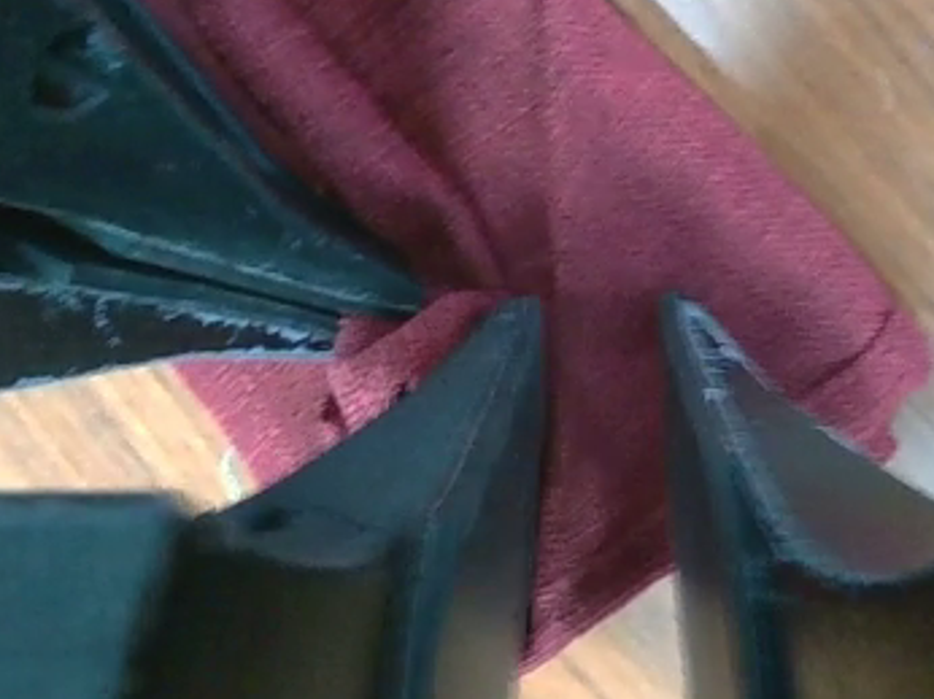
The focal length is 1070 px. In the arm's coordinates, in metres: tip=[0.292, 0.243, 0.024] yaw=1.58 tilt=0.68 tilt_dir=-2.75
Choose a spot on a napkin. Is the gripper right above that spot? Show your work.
Napkin: pixel (611, 149)
Where the gripper would land: (595, 319)
Error right in the image ≈ 0.001 m
Error up in the image ≈ 0.023 m
Image right, in the arm's axes = (cos(yaw), sin(yaw)) = (cos(1.58), sin(1.58)) = (-0.009, 1.000)
Image up, in the arm's axes = (-sin(yaw), cos(yaw)) = (-1.000, -0.009)
Move = error right · image right + error up · image up = 0.001 · (-0.009, 1.000) + 0.023 · (-1.000, -0.009) = (-0.023, 0.001) m
Target = tip + move = (0.292, 0.243) + (-0.023, 0.001) = (0.269, 0.244) m
Distance to move = √((-0.023)² + 0.001²) = 0.023 m
Lined up (within 0.02 m)? 0.023 ≥ 0.02, so no
